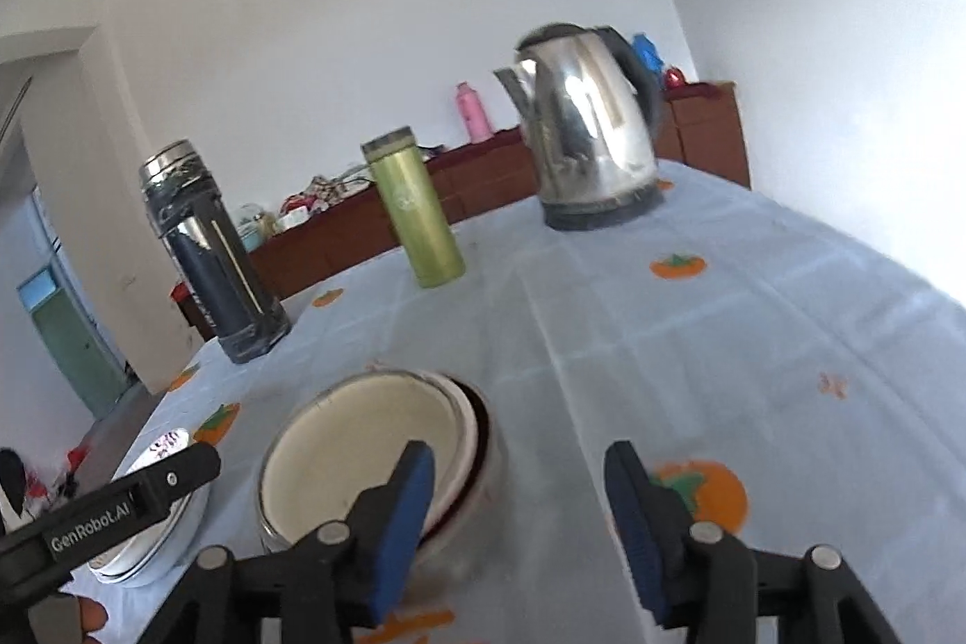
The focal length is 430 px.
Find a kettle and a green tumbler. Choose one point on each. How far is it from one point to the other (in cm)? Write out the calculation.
Kettle: pixel (590, 130), depth ≈ 43.7 cm
Green tumbler: pixel (401, 177), depth ≈ 42.7 cm
Difference in the image plane ≈ 21.8 cm
Depth difference = 43.7 - 42.7 = 1.0 cm
Total distance = √(difference in the image plane² + depth difference²) = √(21.8² + 1.0²) = 21.8 cm
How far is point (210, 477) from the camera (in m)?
0.15
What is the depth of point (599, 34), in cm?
40.9
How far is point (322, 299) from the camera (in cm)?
61.6
